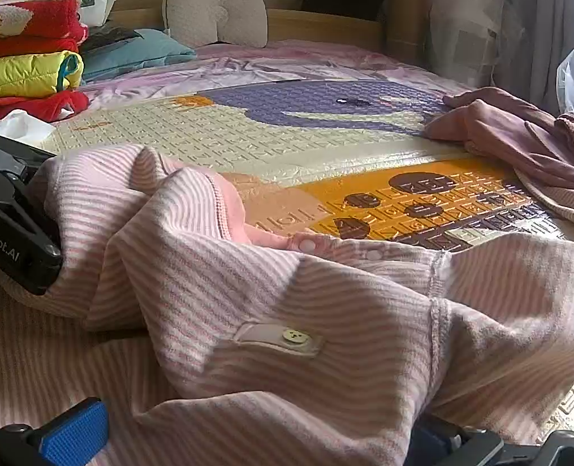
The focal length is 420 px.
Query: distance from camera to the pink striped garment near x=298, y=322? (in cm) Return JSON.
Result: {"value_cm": 14.5}
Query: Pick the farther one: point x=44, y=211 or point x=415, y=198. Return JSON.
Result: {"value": "point x=415, y=198"}
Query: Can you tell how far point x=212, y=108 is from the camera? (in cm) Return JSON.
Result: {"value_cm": 55.1}
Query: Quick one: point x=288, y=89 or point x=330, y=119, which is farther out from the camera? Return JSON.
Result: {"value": "point x=288, y=89"}
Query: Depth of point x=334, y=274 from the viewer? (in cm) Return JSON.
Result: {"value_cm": 15.1}
